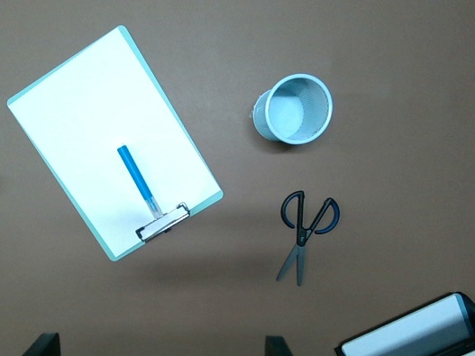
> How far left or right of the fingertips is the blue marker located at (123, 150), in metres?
Around 0.088 m to the left.
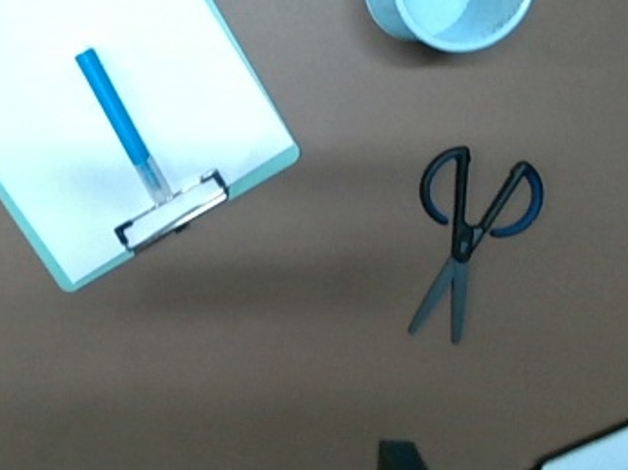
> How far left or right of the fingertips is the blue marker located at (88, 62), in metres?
Around 0.086 m to the left.
